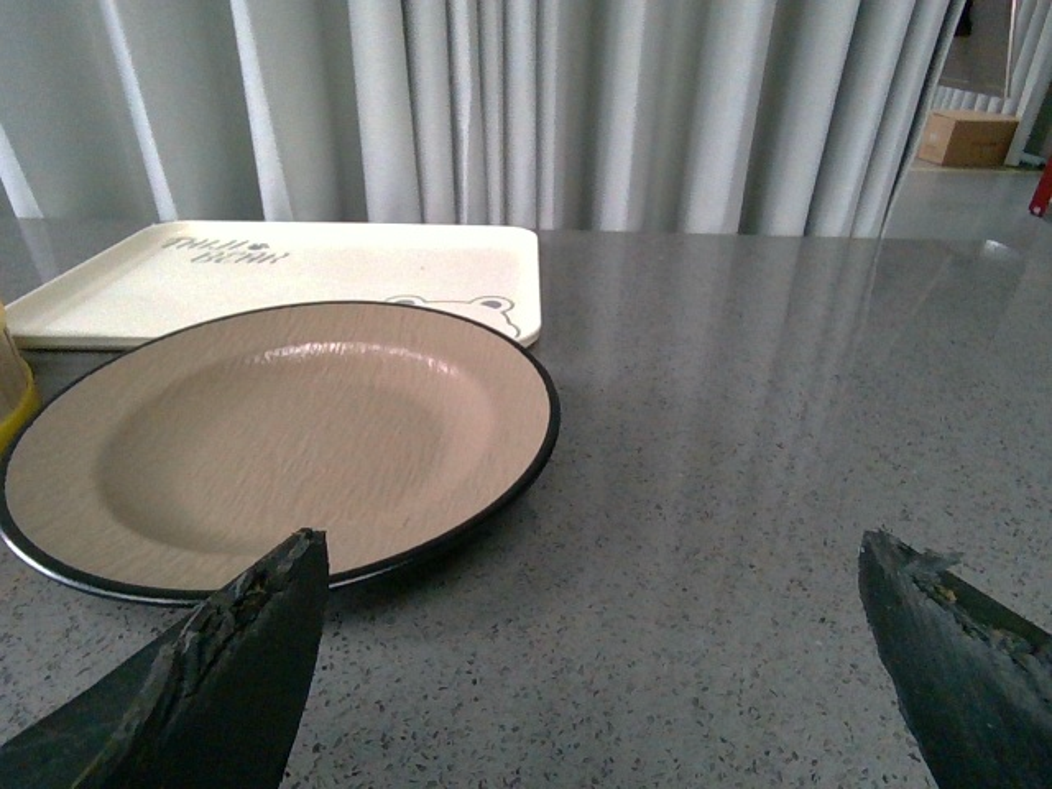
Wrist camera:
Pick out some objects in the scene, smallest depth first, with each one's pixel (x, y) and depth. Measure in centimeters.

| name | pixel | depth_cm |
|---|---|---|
| beige plate | [170, 469] | 28.6 |
| yellow cup | [18, 393] | 34.9 |
| white tray | [163, 278] | 56.0 |
| white curtain | [770, 117] | 67.7 |

